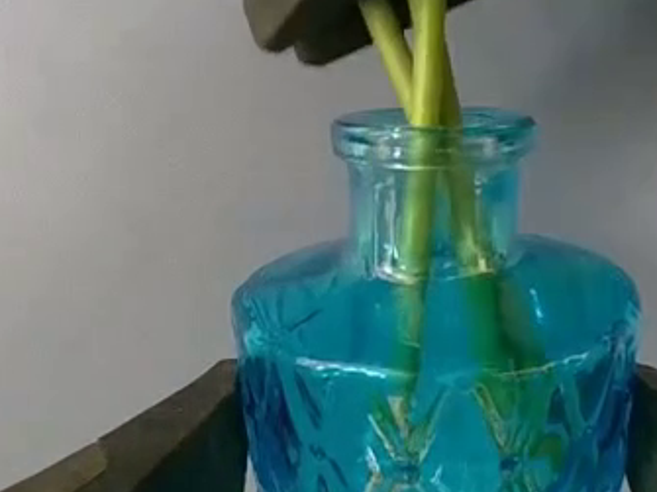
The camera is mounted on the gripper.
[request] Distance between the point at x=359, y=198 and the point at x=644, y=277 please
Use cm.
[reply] 9.2 centimetres.
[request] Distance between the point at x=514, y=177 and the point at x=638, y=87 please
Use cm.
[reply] 7.3 centimetres.
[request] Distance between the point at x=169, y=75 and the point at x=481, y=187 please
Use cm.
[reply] 9.0 centimetres.
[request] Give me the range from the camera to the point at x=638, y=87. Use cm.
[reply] 14.3 centimetres.
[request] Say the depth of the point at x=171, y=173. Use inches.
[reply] 6.0 inches.
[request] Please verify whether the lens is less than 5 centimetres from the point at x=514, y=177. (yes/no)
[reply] No.
